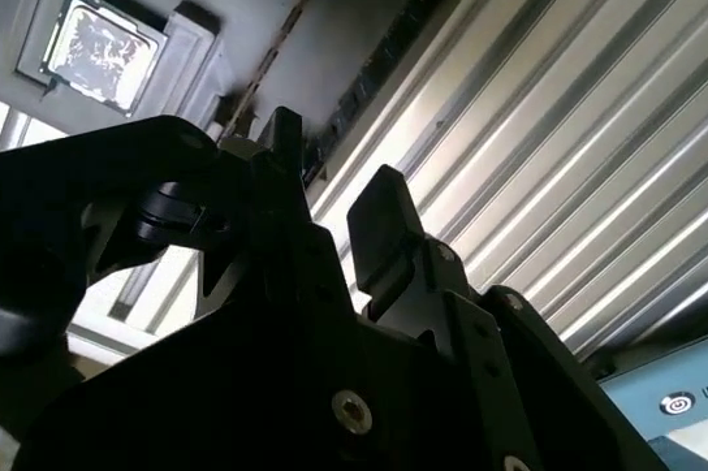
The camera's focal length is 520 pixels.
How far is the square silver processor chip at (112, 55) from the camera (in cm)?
18.3
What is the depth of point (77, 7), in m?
0.18
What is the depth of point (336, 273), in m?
0.09
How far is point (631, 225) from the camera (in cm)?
25.2
